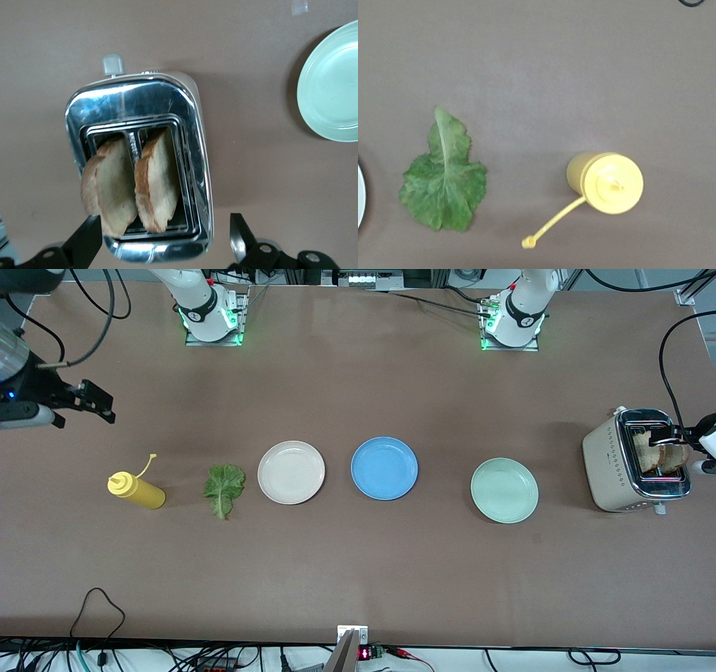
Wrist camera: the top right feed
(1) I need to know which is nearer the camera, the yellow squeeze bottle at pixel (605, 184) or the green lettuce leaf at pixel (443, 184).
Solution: the yellow squeeze bottle
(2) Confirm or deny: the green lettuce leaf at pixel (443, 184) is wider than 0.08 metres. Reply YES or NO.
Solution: YES
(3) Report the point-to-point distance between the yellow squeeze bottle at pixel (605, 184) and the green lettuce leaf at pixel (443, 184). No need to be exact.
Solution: approximately 0.25 metres
